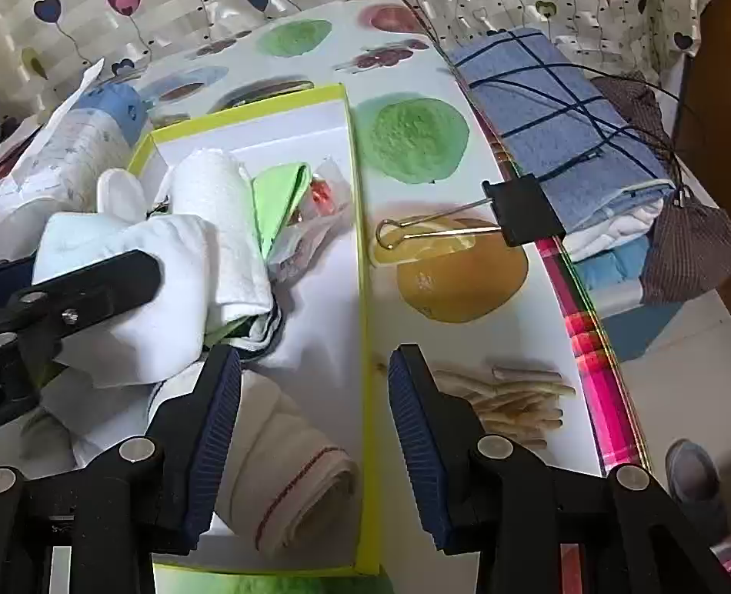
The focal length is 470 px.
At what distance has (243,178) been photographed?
220 millimetres

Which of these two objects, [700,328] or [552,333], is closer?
[552,333]

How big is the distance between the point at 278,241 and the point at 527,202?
132 millimetres

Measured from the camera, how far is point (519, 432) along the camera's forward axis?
16.9 centimetres

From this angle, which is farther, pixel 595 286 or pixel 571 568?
pixel 595 286

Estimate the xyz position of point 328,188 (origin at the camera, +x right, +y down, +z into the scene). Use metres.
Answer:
(-0.018, -0.053, 0.227)

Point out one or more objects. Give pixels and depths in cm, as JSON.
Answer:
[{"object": "red-striped rolled cloth", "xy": [289, 482], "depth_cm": 13.0}, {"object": "black binder clip", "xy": [525, 203], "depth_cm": 23.9}, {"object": "glove", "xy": [168, 277], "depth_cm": 14.9}]

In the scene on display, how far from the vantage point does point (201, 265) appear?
0.158m

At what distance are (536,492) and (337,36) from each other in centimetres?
44.7

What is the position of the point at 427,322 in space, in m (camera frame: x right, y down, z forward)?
(0.027, 0.011, 0.208)

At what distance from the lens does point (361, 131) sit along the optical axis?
1.000 feet

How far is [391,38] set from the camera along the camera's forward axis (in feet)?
1.260

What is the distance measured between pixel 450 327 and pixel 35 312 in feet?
0.523

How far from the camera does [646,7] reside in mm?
623

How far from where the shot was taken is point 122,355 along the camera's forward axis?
143 millimetres

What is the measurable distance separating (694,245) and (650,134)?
15.9cm

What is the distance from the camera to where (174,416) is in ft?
0.280

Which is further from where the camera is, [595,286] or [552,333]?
[595,286]
